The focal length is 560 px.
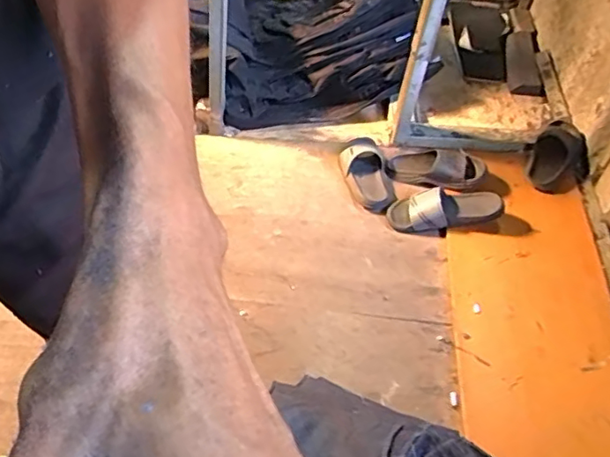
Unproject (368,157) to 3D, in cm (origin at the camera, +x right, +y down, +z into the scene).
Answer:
(18.7, -21.8, 175.4)

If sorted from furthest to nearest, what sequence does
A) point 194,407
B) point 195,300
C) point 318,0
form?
1. point 318,0
2. point 195,300
3. point 194,407

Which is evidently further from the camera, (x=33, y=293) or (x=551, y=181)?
(x=551, y=181)

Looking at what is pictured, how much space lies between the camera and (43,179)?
19.15 inches

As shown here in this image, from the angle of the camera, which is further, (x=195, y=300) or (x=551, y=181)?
(x=551, y=181)

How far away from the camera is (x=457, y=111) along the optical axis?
2.11 m

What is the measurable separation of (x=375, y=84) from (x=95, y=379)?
1938 mm

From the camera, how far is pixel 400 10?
2.02m

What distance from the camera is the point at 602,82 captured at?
1858 millimetres

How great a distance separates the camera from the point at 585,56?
200.4cm

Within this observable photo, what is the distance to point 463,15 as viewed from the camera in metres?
2.73

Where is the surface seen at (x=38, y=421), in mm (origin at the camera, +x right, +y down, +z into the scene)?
(-69, 50, 138)

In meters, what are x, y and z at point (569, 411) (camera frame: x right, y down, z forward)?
(0.560, 0.394, 1.290)

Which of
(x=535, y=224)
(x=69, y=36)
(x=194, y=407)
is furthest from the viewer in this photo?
(x=535, y=224)

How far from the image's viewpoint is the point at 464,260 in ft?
5.09

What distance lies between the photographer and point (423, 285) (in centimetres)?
148.6

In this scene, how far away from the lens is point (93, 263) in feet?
0.51

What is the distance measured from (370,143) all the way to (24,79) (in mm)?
1492

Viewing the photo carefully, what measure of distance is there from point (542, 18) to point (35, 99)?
2468mm

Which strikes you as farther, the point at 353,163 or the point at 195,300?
the point at 353,163

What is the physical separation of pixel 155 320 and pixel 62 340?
2.6cm

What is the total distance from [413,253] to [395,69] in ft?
2.46

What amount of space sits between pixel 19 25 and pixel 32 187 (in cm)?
14.2
